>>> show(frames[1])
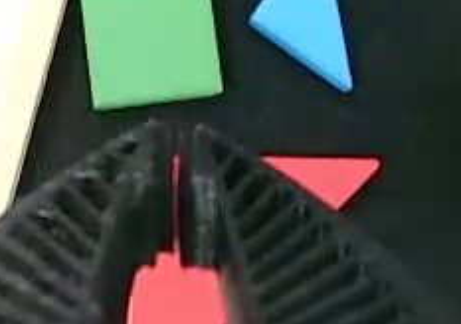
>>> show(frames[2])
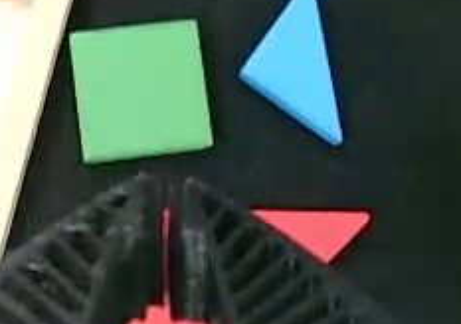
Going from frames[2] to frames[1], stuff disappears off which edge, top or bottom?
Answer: Top
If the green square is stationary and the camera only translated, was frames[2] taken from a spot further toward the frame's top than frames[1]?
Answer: Yes
